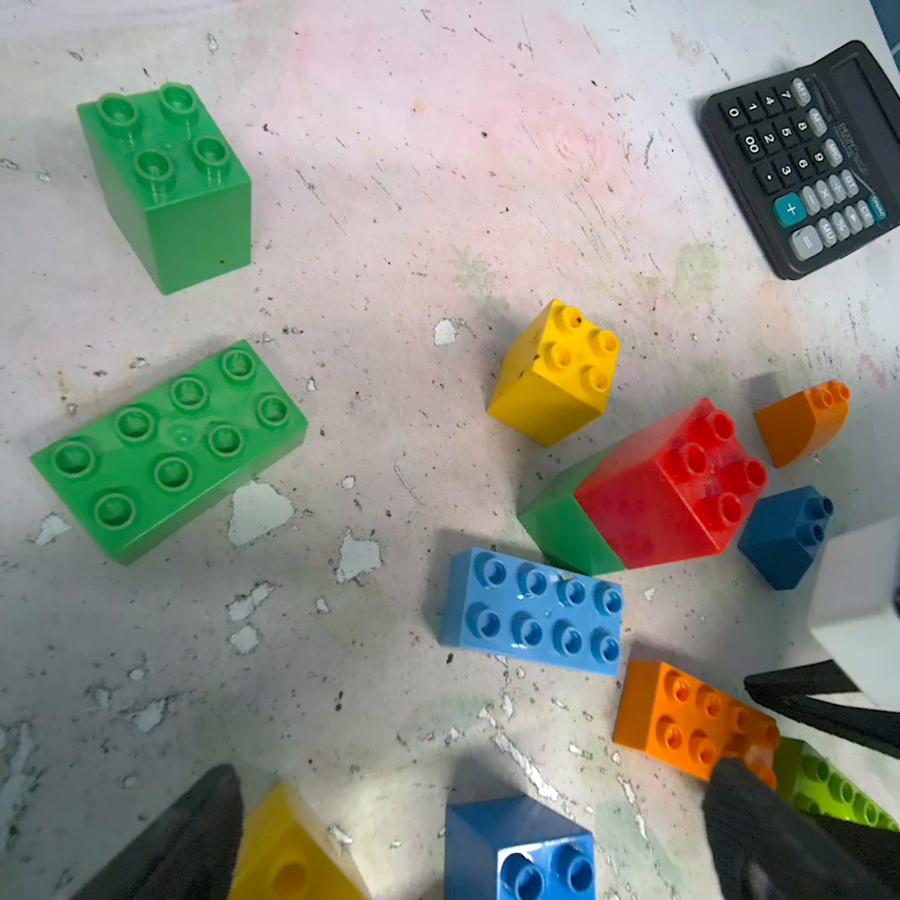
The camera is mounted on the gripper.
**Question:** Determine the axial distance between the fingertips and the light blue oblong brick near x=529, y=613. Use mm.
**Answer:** 73

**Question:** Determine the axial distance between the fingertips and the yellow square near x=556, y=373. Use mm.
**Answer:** 112

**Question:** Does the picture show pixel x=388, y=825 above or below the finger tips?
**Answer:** below

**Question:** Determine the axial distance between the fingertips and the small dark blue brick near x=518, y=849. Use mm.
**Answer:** 17

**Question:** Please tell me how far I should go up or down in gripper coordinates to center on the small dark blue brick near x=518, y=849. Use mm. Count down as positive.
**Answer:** 56

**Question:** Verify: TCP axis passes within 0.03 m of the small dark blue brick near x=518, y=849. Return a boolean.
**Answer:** false

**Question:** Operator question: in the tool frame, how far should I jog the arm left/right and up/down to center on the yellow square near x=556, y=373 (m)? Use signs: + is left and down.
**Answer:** -0.029, -0.040

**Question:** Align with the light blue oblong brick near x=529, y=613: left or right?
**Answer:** right

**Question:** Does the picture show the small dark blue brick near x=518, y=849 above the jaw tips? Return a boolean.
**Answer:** false

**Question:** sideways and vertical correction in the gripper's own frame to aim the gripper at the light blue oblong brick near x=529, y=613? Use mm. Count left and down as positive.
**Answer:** -19, 27

